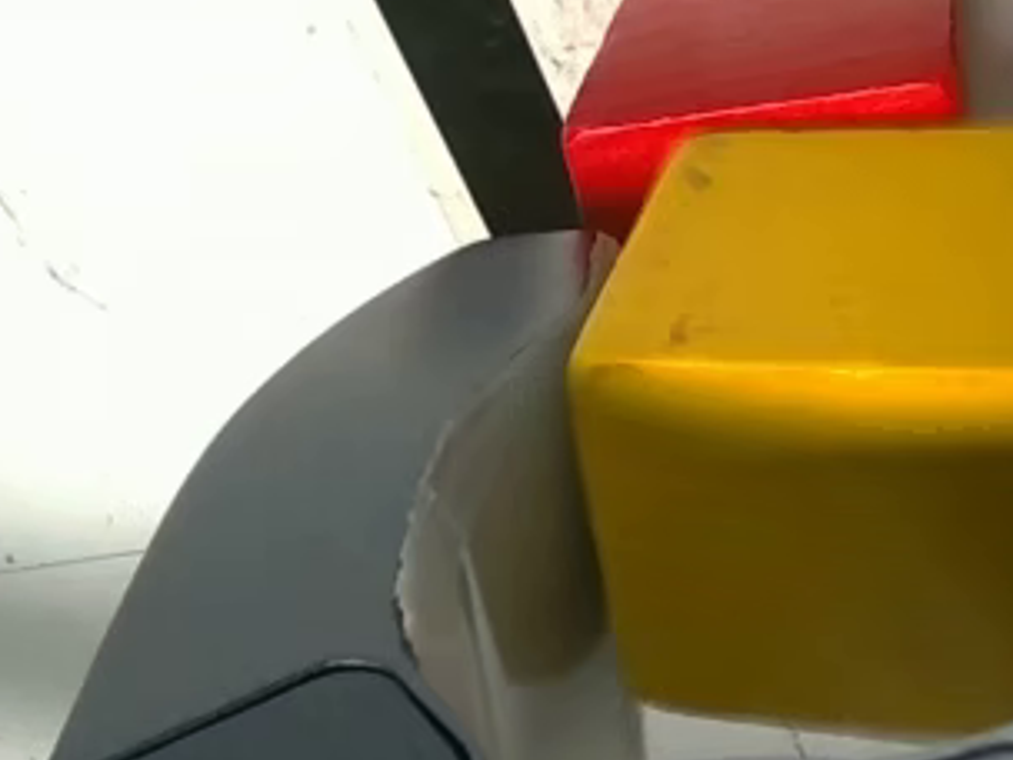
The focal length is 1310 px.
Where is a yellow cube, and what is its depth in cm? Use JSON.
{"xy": [851, 351], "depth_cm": 9.5}
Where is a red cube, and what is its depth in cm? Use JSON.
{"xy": [828, 35], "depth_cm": 13.7}
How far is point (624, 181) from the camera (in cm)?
13.5
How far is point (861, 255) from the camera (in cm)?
10.5
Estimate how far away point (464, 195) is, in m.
0.190
